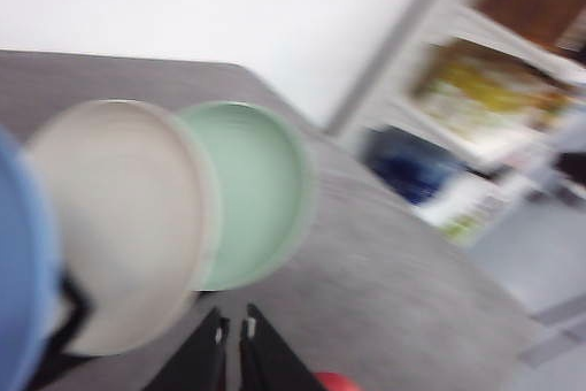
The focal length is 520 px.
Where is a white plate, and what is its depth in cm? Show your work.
Pixel: (120, 166)
Edges: (106, 101), (154, 337)
Span in pixels = sqrt((154 - 106)**2 + (337 - 101)**2) = 241 px
Actual span ~ 19.4 cm
Depth = focal length * actual span / span in pixels = 520 * 19.4 / 241 = 41.9 cm
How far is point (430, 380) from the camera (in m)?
0.626
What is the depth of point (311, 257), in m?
0.718
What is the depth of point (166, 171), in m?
0.424
